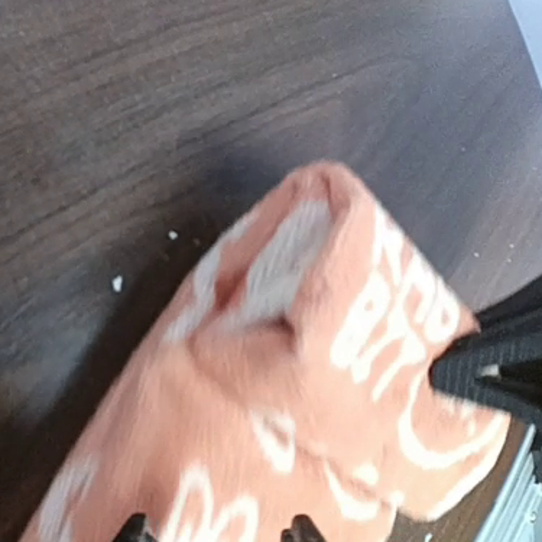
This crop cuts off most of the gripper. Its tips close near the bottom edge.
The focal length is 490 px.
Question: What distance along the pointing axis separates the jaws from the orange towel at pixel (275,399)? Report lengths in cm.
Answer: 3.1 centimeters.

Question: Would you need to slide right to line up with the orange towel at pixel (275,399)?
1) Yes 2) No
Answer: 1)

